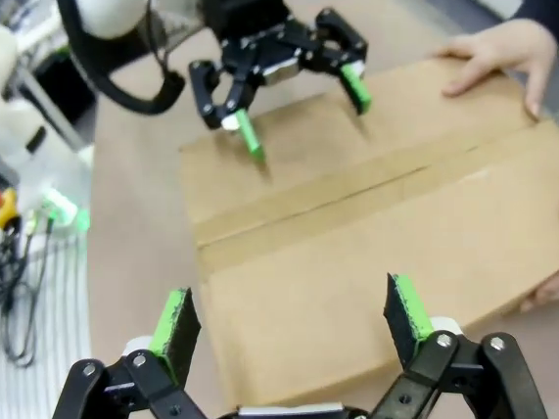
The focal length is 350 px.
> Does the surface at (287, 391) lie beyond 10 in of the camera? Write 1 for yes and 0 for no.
0
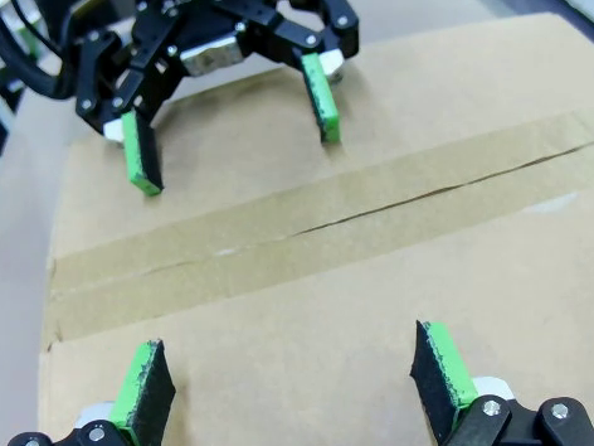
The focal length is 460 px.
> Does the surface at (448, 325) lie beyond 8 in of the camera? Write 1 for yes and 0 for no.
0
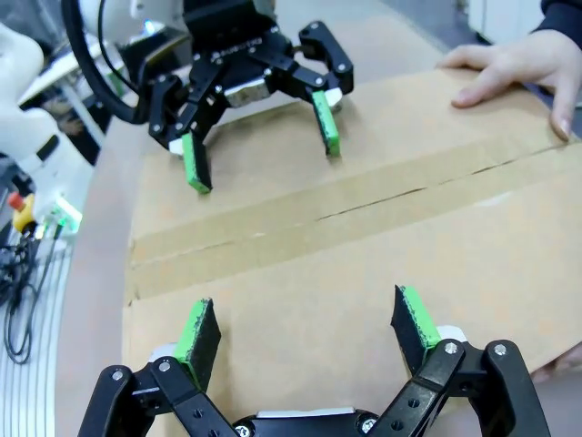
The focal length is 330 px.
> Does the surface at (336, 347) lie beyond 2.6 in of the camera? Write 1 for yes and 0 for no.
1
